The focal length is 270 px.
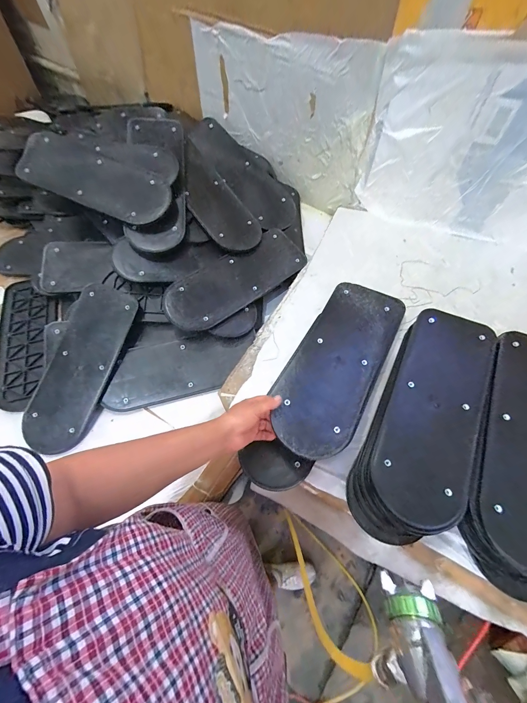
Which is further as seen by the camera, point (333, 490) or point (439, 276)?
point (439, 276)

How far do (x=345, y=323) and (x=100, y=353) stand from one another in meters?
0.581

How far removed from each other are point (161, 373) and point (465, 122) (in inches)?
35.68

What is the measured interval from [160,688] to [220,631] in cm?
8.1

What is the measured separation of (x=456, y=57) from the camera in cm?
57.7

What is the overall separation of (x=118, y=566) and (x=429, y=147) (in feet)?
3.173

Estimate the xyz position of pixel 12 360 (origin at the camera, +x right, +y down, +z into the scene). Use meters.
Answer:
(-0.658, 0.025, 0.719)

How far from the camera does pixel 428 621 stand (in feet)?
0.507

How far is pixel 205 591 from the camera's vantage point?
25.1cm

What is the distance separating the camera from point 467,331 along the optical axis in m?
0.565

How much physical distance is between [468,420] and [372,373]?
18.0 cm

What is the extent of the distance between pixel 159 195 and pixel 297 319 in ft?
1.542

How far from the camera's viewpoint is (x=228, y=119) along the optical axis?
0.943 meters

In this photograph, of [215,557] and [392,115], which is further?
[392,115]

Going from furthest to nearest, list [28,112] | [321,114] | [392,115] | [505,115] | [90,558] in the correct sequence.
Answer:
1. [28,112]
2. [321,114]
3. [392,115]
4. [505,115]
5. [90,558]

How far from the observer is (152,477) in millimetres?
350

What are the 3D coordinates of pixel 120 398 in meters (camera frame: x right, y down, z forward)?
(-0.349, 0.117, 0.664)

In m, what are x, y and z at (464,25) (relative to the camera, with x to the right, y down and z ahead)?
(0.391, -0.632, 0.559)

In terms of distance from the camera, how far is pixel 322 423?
19.58 inches

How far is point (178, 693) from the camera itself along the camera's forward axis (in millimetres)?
170

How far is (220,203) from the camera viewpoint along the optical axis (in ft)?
2.665

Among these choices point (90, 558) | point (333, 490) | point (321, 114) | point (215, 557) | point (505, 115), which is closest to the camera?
point (90, 558)

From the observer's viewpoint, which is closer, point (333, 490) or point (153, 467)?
point (153, 467)
